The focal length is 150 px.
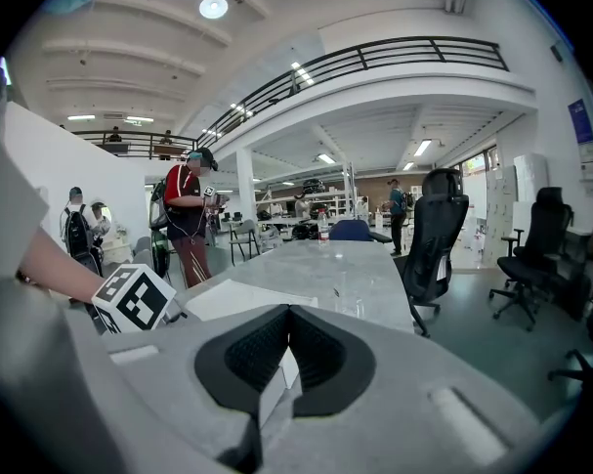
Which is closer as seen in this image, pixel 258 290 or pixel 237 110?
pixel 258 290

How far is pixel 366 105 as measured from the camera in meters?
1.505

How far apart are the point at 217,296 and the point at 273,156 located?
4.451m

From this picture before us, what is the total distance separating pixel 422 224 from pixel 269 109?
2.806 metres

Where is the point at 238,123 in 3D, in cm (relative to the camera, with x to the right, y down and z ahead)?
(-139.1, -275.7, 290.2)

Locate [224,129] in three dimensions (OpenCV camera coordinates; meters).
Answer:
(-1.929, -2.883, 3.171)

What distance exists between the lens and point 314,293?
1.368 feet

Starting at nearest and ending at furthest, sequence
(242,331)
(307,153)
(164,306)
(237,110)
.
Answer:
(242,331)
(164,306)
(237,110)
(307,153)

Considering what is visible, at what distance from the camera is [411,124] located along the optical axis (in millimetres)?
2110

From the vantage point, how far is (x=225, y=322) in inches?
2.72

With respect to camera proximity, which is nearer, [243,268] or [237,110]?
[243,268]

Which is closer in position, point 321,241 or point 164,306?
point 164,306

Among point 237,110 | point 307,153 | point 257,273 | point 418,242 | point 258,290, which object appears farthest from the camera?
point 307,153

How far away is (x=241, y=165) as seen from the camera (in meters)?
2.783

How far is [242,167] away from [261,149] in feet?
3.304

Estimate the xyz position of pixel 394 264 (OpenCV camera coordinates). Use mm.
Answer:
(391, 111, 527)

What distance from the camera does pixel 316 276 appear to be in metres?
0.527

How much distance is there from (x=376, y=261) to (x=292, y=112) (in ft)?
8.402

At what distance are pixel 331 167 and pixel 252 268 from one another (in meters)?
2.094

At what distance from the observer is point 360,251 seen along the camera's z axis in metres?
0.730

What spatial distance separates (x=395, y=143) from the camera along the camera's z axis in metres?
3.043

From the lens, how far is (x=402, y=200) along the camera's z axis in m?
2.420

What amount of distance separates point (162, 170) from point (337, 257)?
210.60 inches
